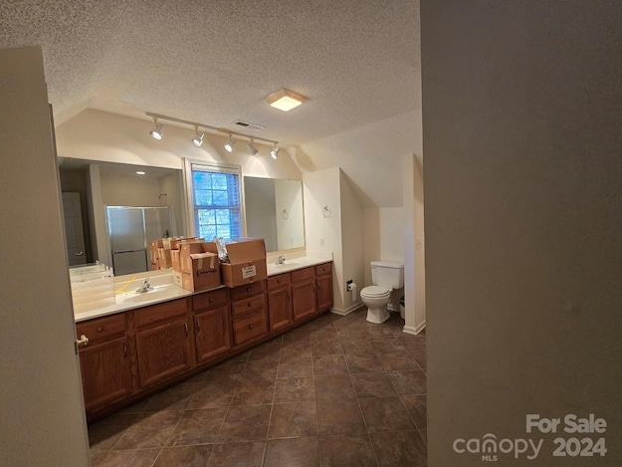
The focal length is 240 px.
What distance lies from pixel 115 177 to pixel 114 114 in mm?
588

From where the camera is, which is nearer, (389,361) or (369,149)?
(389,361)

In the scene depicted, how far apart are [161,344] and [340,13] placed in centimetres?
264

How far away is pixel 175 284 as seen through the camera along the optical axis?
8.29ft

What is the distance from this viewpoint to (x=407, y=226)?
3.01 meters

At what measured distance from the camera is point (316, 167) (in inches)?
147

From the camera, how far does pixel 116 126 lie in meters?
2.30

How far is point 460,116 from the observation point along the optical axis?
28.1 inches

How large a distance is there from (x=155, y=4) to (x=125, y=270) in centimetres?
217

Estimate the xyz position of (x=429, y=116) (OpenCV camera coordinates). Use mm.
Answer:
(379, -376, 782)

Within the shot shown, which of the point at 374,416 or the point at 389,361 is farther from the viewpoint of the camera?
the point at 389,361

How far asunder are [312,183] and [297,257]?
1194mm

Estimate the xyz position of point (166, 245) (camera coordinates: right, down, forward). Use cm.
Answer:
(-154, 13, 259)

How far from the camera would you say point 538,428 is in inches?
24.2

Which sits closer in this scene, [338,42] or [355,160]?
[338,42]

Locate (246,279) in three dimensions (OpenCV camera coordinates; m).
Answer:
(-0.67, 0.48, 2.53)

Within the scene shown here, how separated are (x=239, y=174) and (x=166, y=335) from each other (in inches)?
79.0

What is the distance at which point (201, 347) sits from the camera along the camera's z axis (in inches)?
91.0

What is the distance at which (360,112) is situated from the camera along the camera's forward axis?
2.45 metres

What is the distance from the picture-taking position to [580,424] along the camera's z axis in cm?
56

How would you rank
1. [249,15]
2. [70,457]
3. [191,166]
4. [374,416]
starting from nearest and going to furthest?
[70,457]
[249,15]
[374,416]
[191,166]

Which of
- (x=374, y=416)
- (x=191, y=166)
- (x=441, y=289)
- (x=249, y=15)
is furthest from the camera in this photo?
(x=191, y=166)

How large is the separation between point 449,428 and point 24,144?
5.55 feet
